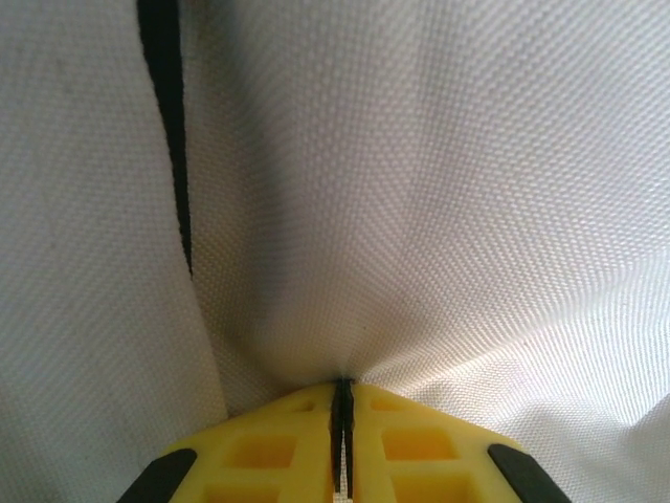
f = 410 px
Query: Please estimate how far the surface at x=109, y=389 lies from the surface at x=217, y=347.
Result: Somewhere around 2.0 cm.
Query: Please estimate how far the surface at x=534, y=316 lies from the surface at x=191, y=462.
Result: Somewhere around 6.8 cm.
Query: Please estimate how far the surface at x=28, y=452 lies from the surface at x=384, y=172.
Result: Somewhere around 7.8 cm.
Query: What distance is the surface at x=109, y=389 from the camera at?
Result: It's roughly 6.8 cm from the lens.
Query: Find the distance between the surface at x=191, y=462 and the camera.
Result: It's 6.1 cm away.
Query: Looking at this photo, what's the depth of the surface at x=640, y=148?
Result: Roughly 7.0 cm from the viewpoint.
